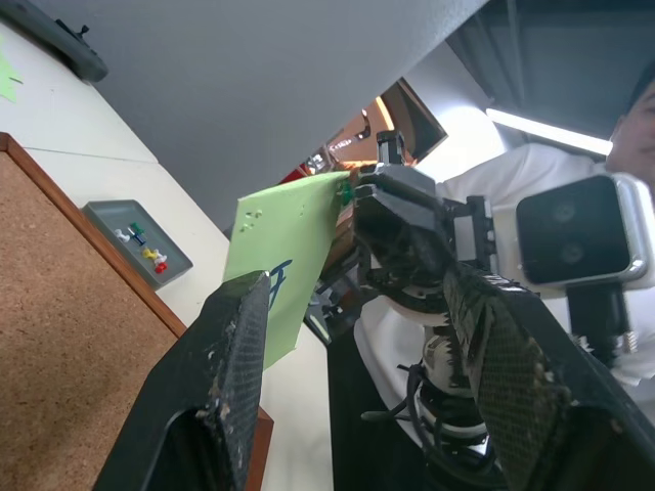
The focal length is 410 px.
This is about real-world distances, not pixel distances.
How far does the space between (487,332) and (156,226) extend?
38.9cm

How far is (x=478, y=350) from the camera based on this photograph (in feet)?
0.279

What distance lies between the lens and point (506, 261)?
0.573 feet

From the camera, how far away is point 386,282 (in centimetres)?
16.7

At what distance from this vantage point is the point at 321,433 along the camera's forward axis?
0.426 m

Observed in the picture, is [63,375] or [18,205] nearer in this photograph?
[63,375]

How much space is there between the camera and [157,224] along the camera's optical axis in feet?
1.348

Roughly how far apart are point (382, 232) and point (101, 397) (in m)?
0.169

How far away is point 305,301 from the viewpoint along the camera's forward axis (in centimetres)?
15.6

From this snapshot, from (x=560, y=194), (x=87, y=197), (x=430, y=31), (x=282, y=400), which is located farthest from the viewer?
(x=430, y=31)

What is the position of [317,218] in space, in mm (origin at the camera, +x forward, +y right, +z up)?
(136, -3, 11)

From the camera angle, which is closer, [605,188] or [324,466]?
[605,188]

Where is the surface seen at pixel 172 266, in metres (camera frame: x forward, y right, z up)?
(0.384, -0.147, -0.015)

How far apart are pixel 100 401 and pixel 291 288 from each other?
130 mm

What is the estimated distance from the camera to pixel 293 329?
15.9cm

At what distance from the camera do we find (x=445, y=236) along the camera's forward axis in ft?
0.501

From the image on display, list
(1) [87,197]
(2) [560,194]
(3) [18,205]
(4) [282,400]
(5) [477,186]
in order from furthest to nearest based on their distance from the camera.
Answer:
(5) [477,186]
(4) [282,400]
(1) [87,197]
(3) [18,205]
(2) [560,194]

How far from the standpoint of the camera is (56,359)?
7.62 inches

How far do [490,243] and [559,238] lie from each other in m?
0.027

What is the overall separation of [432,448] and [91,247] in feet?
0.970

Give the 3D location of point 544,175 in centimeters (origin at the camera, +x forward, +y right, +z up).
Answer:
(69.6, 37.5, 13.0)

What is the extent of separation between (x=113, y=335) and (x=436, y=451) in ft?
0.810

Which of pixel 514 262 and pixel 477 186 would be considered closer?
pixel 514 262
